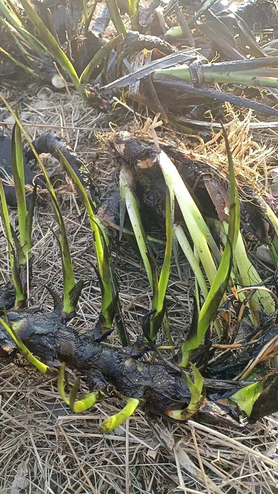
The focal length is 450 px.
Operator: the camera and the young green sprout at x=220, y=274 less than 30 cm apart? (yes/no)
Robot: No.
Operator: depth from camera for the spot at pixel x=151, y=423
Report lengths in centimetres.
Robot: Somewhere near 66.3 cm.
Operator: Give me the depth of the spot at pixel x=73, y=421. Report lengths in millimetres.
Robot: About 686 mm from the camera.
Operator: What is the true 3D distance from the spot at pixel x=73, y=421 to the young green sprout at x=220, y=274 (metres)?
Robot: Looks like 0.343 m.
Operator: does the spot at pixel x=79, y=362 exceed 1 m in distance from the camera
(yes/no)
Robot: No.
